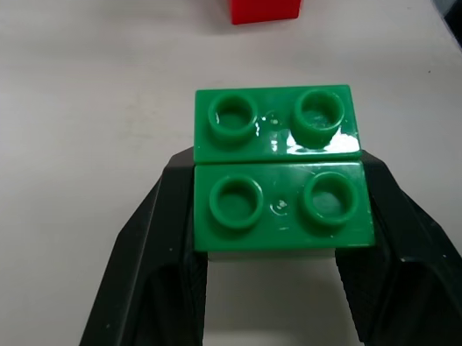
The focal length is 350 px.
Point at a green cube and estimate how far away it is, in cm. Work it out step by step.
Pixel: (266, 124)
Endpoints: (194, 127), (355, 122)
Span in the image = √((355 - 194)² + (127 - 122)²) = 161 px
Physical span ≈ 3.5 cm
Distance = focal length · physical span / span in the image = 350 · 3.5 / 161 = 7.6 cm
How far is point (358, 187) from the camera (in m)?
0.070
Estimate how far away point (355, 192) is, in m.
0.067
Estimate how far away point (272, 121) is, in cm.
7.5
